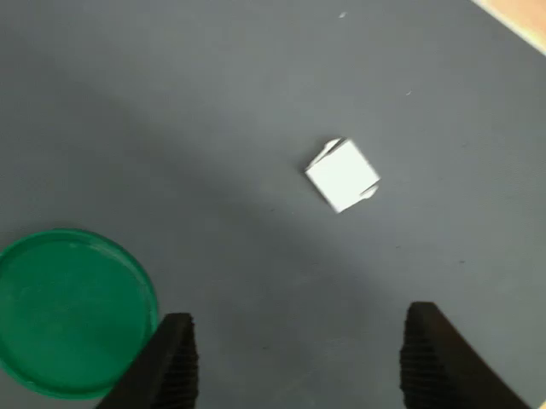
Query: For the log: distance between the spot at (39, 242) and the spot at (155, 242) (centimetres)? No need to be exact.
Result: 5
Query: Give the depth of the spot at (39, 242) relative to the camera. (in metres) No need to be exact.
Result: 0.25
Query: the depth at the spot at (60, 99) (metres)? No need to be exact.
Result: 0.24
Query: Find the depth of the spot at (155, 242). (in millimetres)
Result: 252
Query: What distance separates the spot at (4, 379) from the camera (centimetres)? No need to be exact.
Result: 27
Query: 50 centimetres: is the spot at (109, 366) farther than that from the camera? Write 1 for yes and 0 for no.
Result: 0
